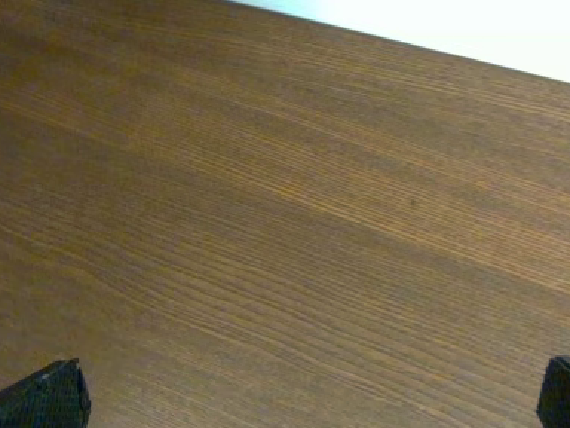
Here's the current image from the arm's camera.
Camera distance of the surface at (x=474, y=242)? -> 32.2 centimeters
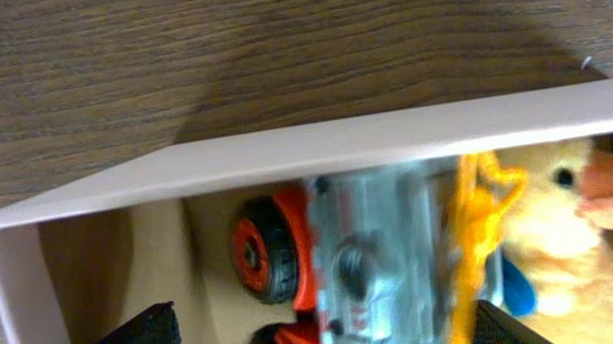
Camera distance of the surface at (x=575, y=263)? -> 12.6 centimeters
